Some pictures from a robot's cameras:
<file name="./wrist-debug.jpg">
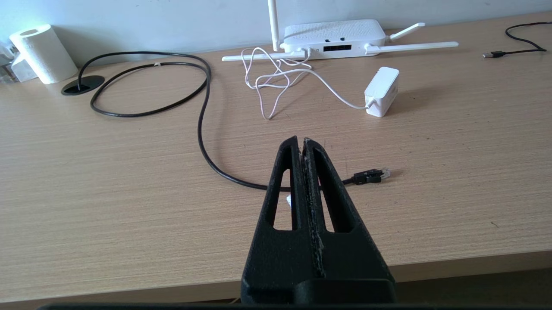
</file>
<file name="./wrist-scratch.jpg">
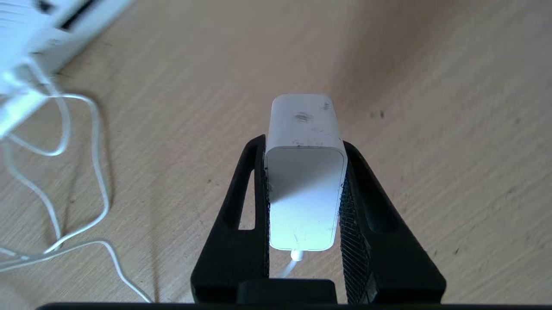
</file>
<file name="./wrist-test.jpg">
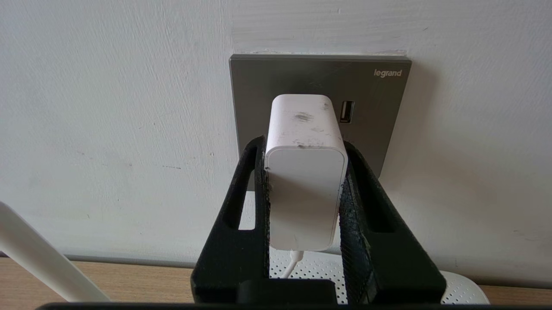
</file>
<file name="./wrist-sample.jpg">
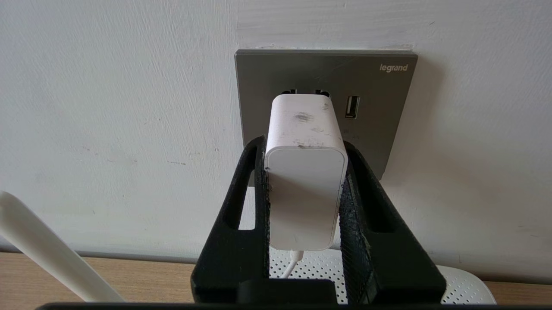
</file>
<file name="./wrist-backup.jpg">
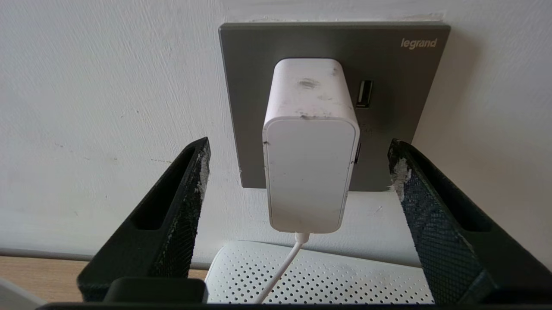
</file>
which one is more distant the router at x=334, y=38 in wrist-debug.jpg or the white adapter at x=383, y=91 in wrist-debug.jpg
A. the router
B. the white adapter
A
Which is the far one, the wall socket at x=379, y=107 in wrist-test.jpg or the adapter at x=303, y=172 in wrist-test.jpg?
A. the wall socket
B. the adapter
A
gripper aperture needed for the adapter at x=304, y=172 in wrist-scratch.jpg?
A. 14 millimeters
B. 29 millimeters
B
